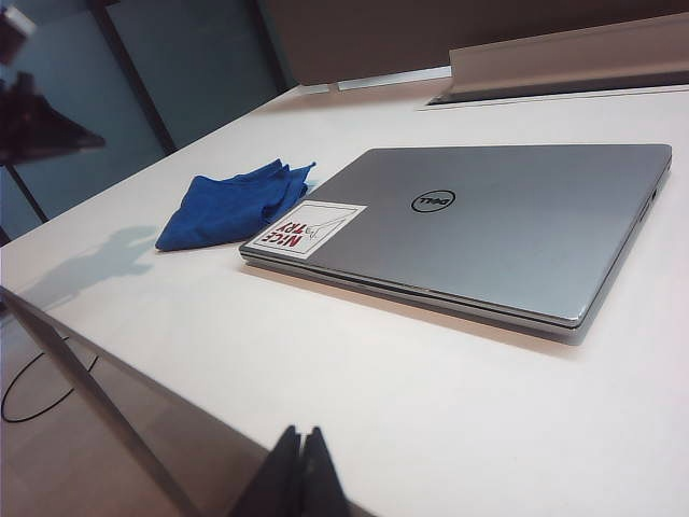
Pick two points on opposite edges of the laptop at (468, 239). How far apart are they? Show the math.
Physical span ≈ 32.9 cm
Endpoints: (251, 239), (632, 239)
Span in pixels = 632 - 251 = 381 px
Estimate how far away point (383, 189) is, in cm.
50.0
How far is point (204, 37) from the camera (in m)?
2.44
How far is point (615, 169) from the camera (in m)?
0.40
